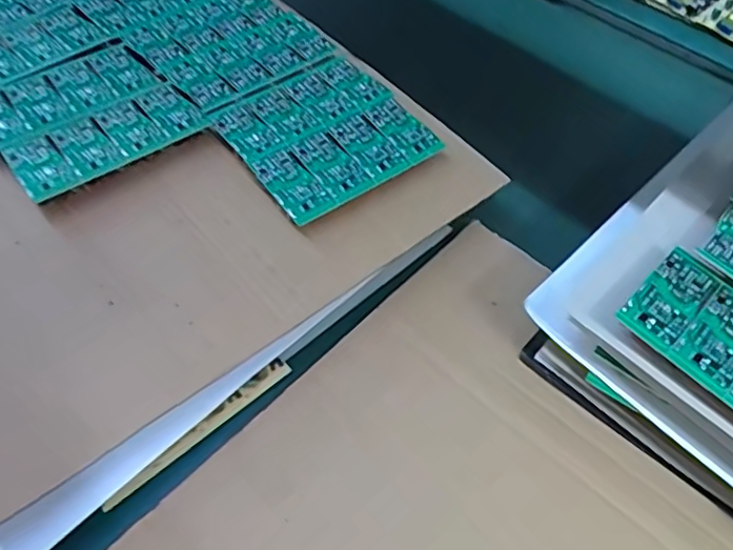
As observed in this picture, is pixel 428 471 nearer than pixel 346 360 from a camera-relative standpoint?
Yes

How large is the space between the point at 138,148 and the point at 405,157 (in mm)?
205

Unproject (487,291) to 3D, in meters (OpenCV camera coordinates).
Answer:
(0.094, 0.013, 0.483)

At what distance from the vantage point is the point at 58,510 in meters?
0.377

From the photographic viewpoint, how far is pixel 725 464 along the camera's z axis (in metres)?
0.347

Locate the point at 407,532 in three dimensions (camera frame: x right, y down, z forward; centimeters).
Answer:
(2.5, 15.5, 38.1)

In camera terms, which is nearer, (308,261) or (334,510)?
(334,510)

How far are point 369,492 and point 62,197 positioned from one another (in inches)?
12.30

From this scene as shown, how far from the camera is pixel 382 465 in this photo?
0.405m

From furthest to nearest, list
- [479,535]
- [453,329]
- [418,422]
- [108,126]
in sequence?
[108,126], [453,329], [418,422], [479,535]

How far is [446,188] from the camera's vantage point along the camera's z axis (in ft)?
1.614

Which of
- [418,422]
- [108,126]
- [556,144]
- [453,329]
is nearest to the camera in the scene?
[418,422]

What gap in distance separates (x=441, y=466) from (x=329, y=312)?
0.132 meters

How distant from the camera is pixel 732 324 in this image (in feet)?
1.096

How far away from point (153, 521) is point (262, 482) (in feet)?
0.216

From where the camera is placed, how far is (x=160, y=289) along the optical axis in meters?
0.637

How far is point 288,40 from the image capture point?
1.944 ft

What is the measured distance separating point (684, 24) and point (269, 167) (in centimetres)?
54.7

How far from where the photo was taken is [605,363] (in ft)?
1.223

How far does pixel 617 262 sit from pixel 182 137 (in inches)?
13.80

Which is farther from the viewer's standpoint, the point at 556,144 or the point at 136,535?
the point at 556,144

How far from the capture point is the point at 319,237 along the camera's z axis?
0.491 m

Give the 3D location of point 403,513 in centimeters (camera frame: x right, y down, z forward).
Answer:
(2.3, 14.6, 38.7)
